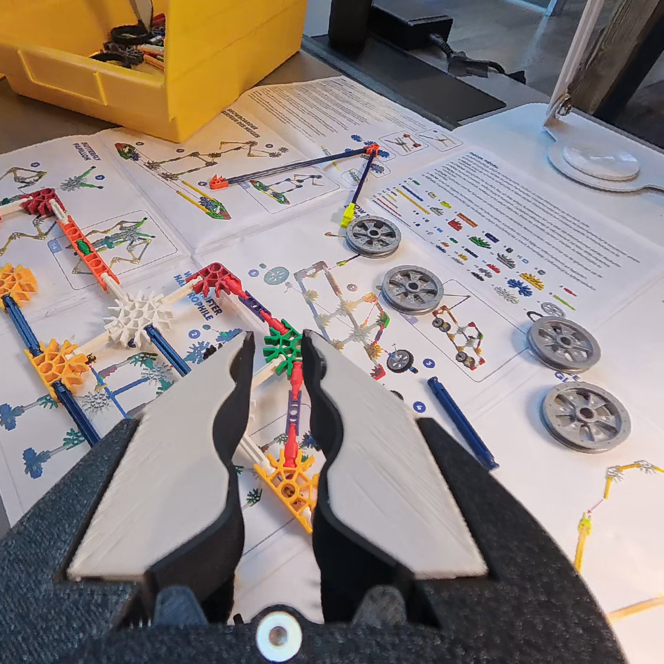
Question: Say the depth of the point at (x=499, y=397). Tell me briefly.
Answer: Its depth is about 22.8 cm.

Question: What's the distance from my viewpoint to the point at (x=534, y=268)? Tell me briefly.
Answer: 30.9 cm from the camera.

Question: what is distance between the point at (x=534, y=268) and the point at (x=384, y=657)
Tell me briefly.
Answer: 30.5 cm

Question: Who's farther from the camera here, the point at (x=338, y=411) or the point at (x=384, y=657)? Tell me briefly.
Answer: The more distant is the point at (x=338, y=411).

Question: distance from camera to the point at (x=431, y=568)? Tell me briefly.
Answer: Roughly 6.2 cm.

